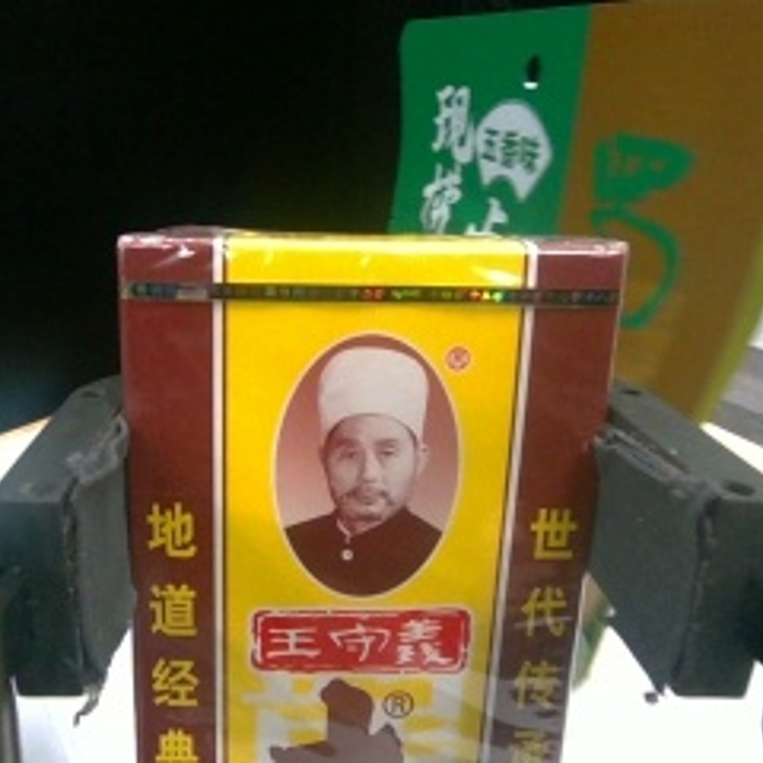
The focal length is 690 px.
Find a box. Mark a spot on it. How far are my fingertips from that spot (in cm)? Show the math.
Where the fingertips would meet: pixel (345, 421), depth ~ 11.2 cm
Box: pixel (370, 373), depth ~ 8.4 cm
Forward = object depth - fingertip depth = 8.4 - 11.2 = -2.8 cm
Right of the fingertips ~ 0.1 cm
Down from the fingertips ~ -0.7 cm
Straight-line distance = sqrt(forward**2 + right**2 + down**2) = sqrt((-2.8)**2 + 0.1**2 + (-0.7)**2) = 2.9 cm
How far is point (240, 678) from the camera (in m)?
0.092
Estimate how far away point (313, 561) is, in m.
0.089
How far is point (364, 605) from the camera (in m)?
0.090
